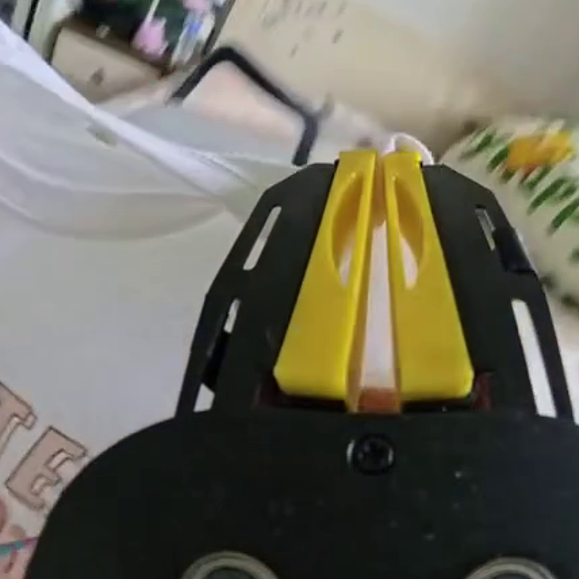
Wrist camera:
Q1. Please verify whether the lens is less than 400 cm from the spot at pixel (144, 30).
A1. Yes

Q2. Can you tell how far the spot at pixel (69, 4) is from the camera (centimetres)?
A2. 156.4 cm

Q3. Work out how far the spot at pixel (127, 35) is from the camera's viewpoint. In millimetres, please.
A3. 1668 mm

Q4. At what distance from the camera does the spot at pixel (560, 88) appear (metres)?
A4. 1.966 m

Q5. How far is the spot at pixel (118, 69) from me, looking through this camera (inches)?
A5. 64.4 in

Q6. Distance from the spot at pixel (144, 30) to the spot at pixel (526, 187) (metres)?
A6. 2.082 m

